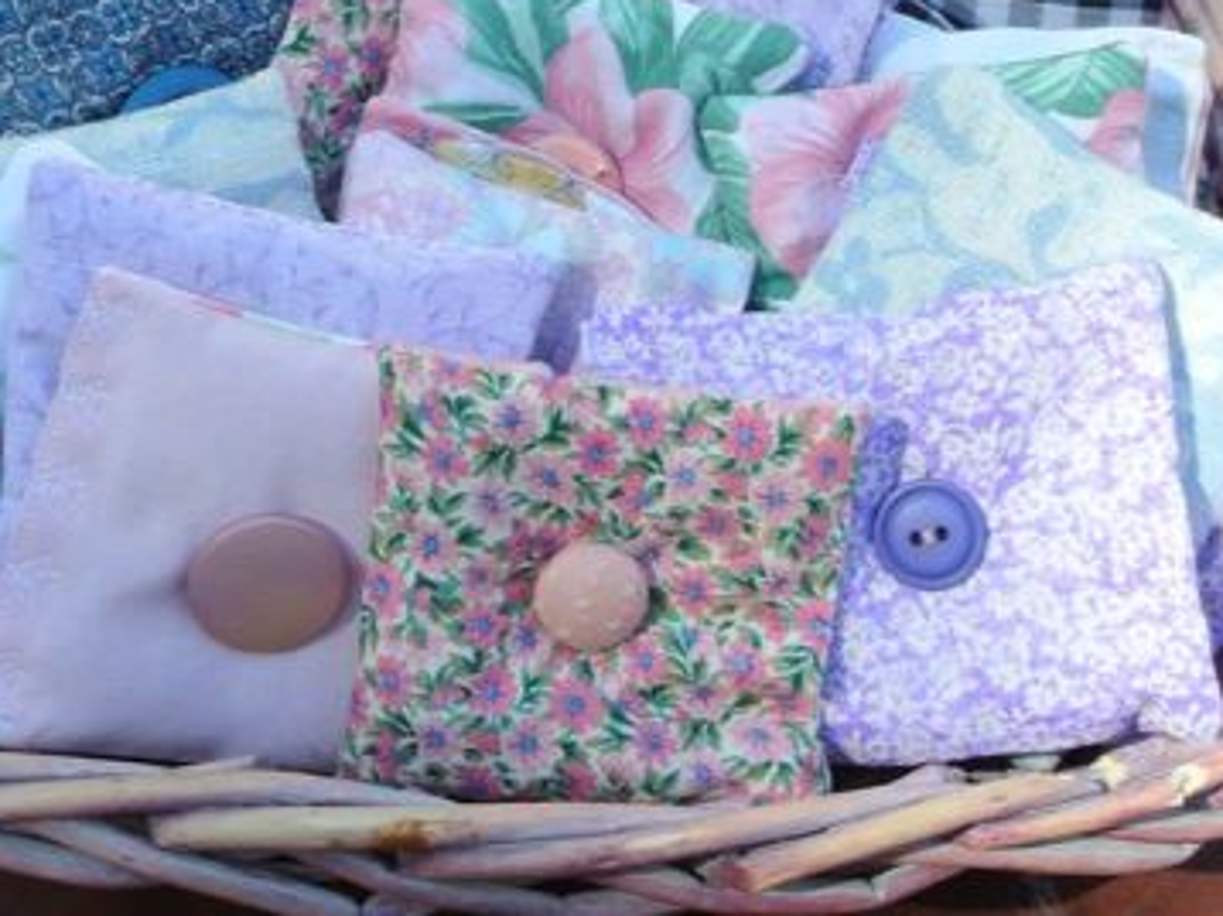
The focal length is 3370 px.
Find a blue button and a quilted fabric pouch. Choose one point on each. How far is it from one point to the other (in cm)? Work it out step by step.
Blue button: pixel (930, 534), depth ≈ 64.5 cm
Quilted fabric pouch: pixel (988, 510), depth ≈ 65.2 cm
Offset in the image plane ≈ 1.3 cm
Depth offset = 65.2 - 64.5 = 0.7 cm
Distance = √(offset in the image plane² + depth offset²) = √(1.3² + 0.7²) = 1.5 cm
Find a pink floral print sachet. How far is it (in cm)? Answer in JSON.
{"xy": [633, 500], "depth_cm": 63.1}
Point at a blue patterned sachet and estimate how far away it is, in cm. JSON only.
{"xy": [1060, 227], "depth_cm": 68.5}
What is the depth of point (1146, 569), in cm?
64.0
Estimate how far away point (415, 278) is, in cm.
66.2
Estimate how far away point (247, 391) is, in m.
0.632
